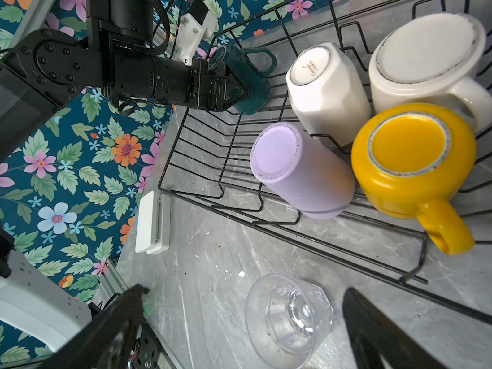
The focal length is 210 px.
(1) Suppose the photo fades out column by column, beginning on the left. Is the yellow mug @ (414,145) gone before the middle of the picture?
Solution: no
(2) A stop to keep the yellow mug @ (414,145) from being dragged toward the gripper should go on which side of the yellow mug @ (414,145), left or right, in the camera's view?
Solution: left
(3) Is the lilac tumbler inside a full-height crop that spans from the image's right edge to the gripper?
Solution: yes
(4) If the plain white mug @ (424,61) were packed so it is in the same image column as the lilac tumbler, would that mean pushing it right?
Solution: no
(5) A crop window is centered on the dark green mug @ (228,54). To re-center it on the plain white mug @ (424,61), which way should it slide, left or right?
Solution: right
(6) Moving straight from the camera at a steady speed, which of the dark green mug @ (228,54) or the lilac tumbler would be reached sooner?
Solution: the lilac tumbler
